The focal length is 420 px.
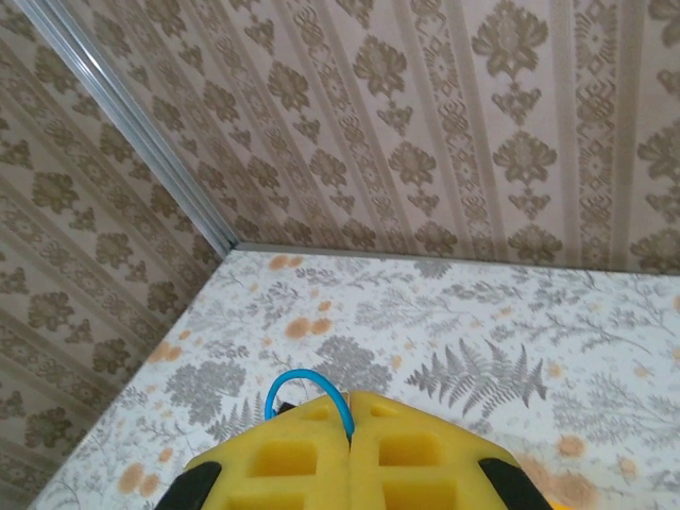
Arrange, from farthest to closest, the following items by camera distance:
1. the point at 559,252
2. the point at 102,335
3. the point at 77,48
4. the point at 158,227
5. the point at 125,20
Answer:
the point at 158,227 > the point at 102,335 > the point at 77,48 > the point at 125,20 > the point at 559,252

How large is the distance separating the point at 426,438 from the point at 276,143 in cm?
62.1

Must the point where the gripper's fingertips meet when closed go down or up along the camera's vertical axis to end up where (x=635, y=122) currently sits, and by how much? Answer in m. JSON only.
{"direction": "up", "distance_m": 0.161}

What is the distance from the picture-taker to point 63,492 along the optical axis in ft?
1.950

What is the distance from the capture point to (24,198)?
2.071 feet

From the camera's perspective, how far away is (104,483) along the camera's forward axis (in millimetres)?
576

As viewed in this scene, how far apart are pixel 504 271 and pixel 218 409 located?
1.471ft

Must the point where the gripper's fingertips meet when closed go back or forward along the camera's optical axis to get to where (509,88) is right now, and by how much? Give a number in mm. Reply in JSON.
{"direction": "forward", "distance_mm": 328}

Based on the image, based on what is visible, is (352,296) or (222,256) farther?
(222,256)

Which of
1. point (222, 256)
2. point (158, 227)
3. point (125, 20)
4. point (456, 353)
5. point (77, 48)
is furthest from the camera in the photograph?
point (222, 256)

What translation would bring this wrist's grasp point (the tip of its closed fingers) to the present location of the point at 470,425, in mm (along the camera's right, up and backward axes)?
(136, -149, -351)

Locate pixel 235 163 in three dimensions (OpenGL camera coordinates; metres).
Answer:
(-0.191, 0.162, -0.734)

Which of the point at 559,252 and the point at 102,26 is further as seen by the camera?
the point at 102,26

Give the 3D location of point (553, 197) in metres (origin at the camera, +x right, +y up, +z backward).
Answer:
(0.249, 0.068, -0.490)

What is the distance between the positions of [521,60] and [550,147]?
0.336 ft

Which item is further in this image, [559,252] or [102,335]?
[102,335]

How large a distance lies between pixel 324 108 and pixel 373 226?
21.3 cm

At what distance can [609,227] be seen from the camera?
0.485 metres

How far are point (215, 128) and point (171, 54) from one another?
12.3cm

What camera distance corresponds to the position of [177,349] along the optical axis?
72.2cm

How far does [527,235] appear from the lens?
0.549 meters

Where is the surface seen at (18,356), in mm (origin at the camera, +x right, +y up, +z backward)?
(-507, -159, -640)

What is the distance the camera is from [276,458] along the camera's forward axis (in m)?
0.073

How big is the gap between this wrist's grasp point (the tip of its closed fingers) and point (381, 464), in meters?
0.024

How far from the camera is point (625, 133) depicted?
1.314 feet

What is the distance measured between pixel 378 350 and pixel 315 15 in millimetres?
415

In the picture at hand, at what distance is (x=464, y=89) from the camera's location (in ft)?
1.457
